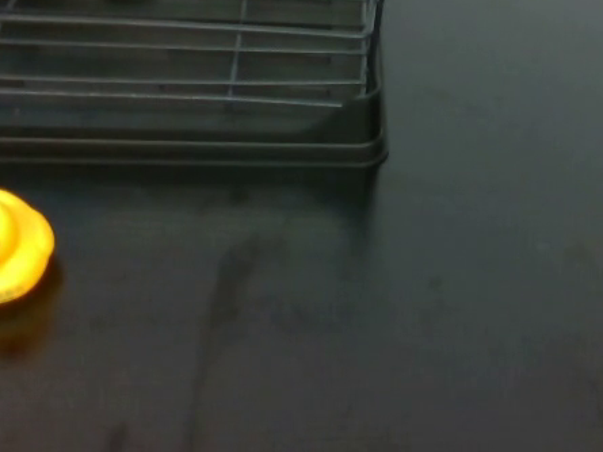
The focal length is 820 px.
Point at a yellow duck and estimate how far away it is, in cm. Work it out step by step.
Location: (15, 237)
Edge pixels: (16, 196), (16, 298)
Apparent size = 298 - 196 = 102 px
Physical size ≈ 4.5 cm
Depth = focal length × physical size / apparent size = 820 × 4.5 / 102 = 36.2 cm
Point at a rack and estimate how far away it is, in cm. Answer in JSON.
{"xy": [184, 16], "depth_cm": 50.9}
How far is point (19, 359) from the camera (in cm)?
32.5
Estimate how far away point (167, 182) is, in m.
0.409
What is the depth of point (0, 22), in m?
0.476
